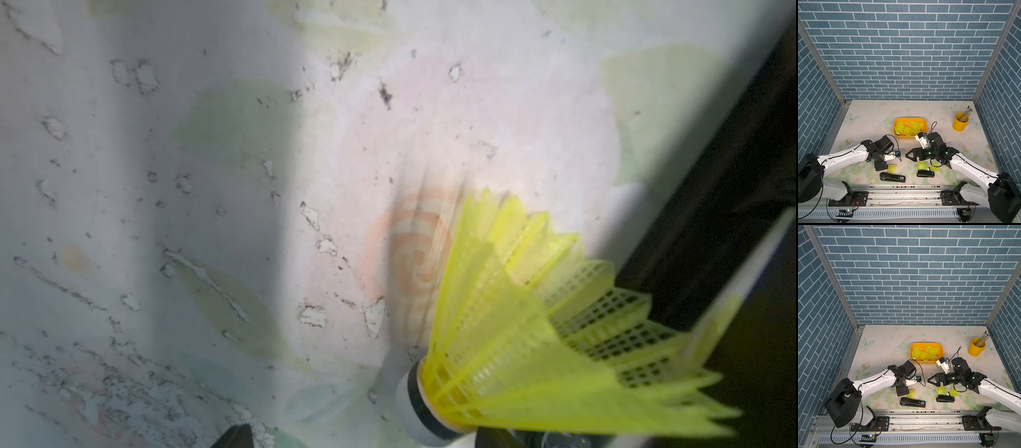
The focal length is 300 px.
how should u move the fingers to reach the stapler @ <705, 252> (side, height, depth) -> Estimate: 102 mm to the right, 50 mm up and 18 mm forward.
